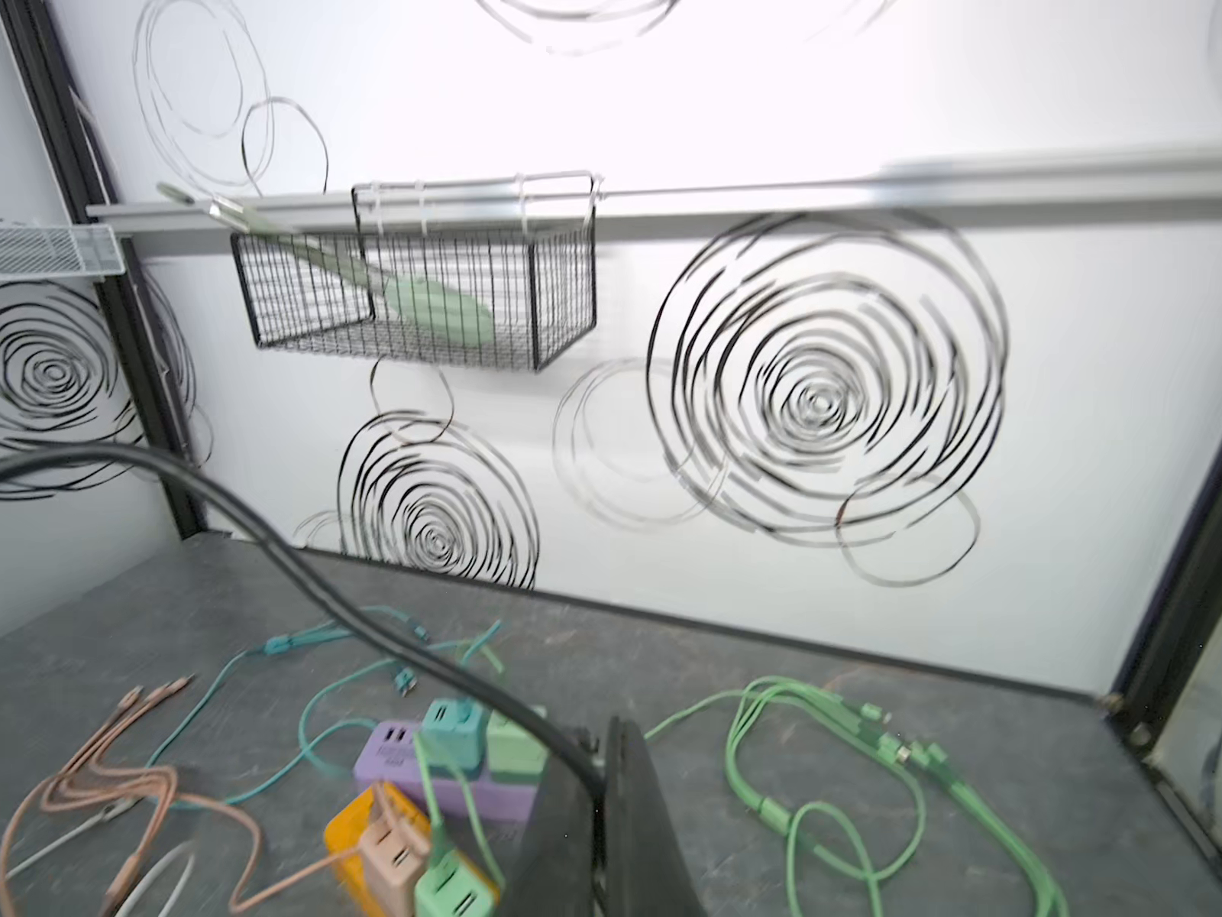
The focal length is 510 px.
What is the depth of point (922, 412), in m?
0.47
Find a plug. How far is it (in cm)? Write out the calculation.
Position in the image: (450, 883)
Opposite edges: (416, 883), (489, 883)
Apparent size = 489 - 416 = 73 px
True size ≈ 3.9 cm
Distance = focal length * true size / apparent size = 510 * 3.9 / 73 = 27.2 cm
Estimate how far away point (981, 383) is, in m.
0.45
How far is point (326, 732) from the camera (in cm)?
44.7
